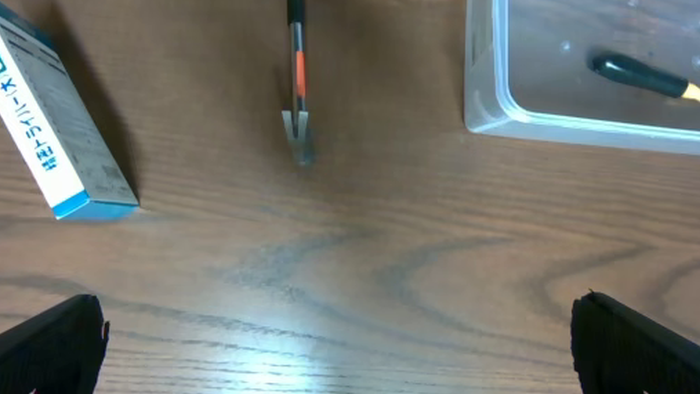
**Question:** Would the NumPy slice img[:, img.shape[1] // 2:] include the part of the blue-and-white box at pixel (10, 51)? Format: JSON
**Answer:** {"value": "no"}

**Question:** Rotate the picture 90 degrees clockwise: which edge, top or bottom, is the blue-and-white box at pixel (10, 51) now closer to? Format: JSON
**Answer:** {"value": "top"}

